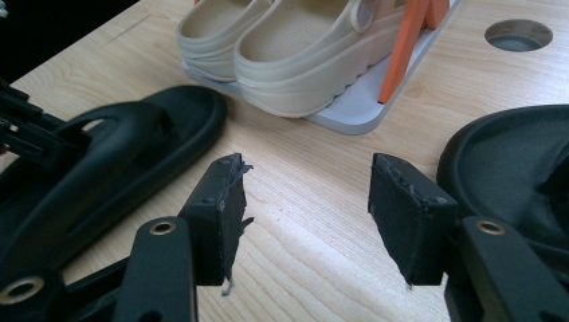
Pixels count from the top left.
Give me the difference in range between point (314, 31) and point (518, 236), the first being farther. Depth difference is 202 millimeters.
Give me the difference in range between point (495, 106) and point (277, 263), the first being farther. Depth difference is 33 millimeters.
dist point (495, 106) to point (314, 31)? It comes to 161 millimeters.
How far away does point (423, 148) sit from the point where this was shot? I'd say 216 millimeters.
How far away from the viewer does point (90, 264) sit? Looks like 221 millimeters.
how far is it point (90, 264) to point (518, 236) It's about 262 millimeters.
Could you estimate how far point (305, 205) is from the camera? That's 210 millimeters.
